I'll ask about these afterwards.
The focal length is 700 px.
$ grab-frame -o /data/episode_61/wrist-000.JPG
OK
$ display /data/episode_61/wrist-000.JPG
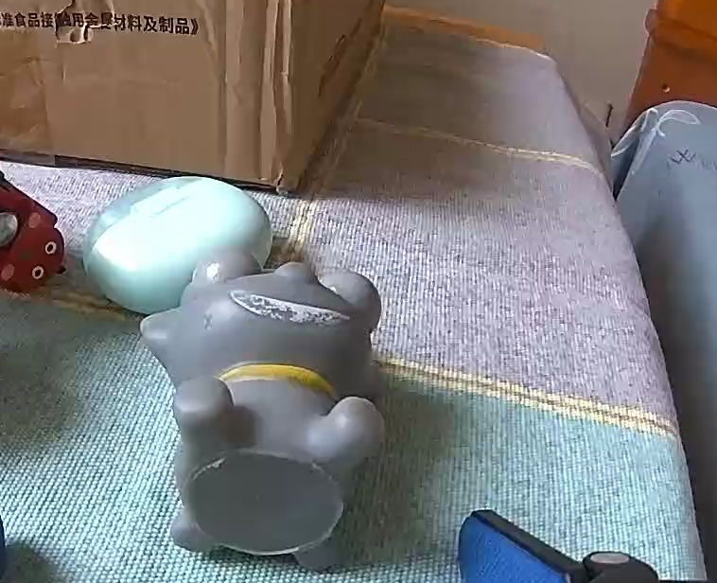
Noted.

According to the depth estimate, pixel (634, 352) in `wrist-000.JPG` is 21.8 centimetres from the camera.
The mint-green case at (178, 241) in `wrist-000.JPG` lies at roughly 19.5 centimetres from the camera.
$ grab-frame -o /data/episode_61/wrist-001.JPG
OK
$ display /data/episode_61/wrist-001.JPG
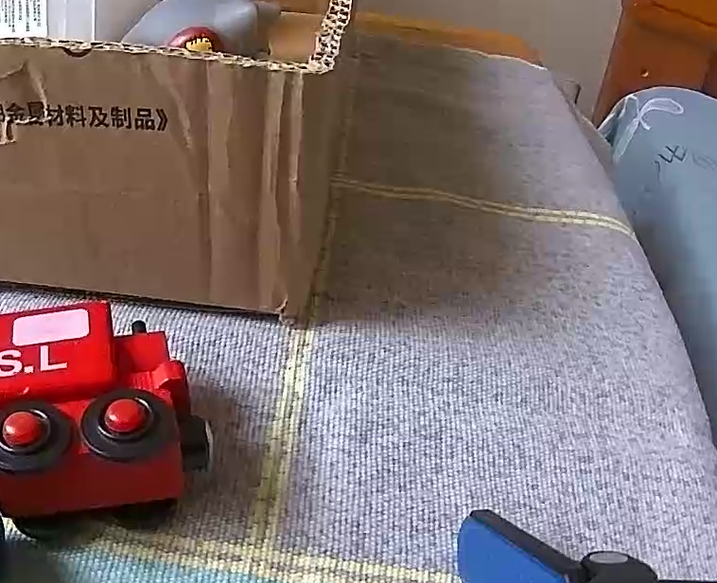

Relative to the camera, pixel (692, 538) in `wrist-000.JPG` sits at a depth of 16.5 centimetres.
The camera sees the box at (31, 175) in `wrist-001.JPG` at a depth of 16.5 centimetres.
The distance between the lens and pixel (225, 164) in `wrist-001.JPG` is 16.3 centimetres.
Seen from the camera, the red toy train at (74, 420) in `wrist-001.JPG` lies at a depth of 13.1 centimetres.
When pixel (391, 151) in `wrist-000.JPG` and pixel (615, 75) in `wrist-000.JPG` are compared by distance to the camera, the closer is pixel (391, 151) in `wrist-000.JPG`.
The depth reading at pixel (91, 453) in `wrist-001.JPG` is 12.4 centimetres.
